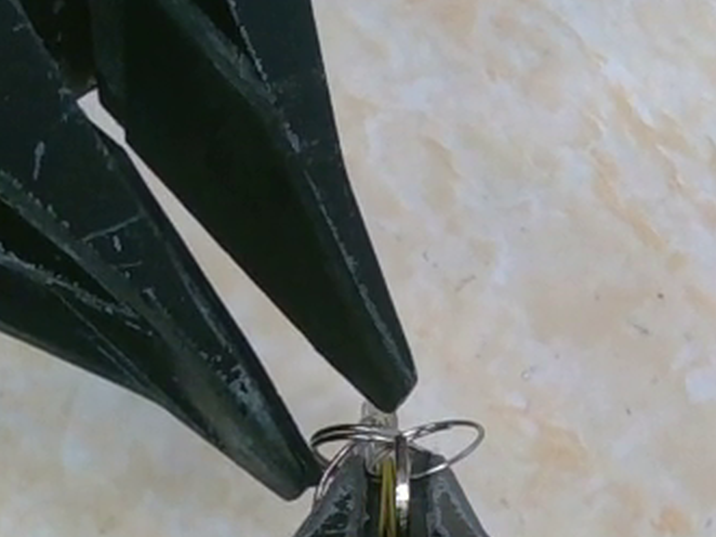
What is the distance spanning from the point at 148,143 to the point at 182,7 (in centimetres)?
3.9

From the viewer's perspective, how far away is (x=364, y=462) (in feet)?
0.447

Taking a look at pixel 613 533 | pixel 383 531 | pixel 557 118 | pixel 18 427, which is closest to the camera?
pixel 383 531

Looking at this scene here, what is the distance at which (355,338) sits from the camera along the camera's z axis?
149 millimetres

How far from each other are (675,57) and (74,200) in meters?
0.347

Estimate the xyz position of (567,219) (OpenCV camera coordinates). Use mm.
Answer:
(80, -18, 354)

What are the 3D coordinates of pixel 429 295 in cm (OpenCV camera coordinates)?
(2.5, 1.0, 32.4)

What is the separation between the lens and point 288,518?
279 mm

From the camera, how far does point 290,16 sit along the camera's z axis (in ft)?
0.425

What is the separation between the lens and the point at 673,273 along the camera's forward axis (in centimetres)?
35.7

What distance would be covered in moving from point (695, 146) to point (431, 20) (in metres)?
0.122

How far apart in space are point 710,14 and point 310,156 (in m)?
0.348

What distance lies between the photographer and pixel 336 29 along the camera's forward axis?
0.361m

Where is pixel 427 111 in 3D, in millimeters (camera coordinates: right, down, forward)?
(27, -58, 357)

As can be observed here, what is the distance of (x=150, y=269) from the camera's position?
0.406ft

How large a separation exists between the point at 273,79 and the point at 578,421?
22.4cm

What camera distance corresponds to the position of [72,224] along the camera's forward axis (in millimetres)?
117

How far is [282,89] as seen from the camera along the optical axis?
0.428ft

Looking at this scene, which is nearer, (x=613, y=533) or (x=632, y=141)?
(x=613, y=533)

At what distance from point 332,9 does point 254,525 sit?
0.196 metres

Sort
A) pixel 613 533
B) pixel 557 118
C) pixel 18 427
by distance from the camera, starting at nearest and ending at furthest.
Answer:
1. pixel 18 427
2. pixel 613 533
3. pixel 557 118

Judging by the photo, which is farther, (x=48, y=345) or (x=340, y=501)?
(x=48, y=345)

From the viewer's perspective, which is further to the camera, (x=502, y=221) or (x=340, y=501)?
(x=502, y=221)
